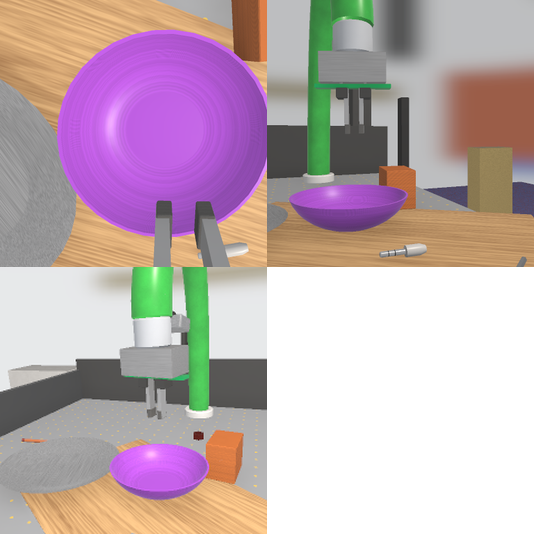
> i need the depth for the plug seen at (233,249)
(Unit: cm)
Roughly 30.0 cm from the viewpoint.
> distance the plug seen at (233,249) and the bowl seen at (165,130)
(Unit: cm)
Straight line: 14.9 cm.
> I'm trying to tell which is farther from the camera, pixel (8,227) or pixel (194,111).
The more distant is pixel (8,227).
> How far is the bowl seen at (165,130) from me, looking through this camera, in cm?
Roughly 28.0 cm.
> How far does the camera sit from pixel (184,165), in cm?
About 28.7 cm from the camera.
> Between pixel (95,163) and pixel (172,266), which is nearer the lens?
Should be pixel (95,163).
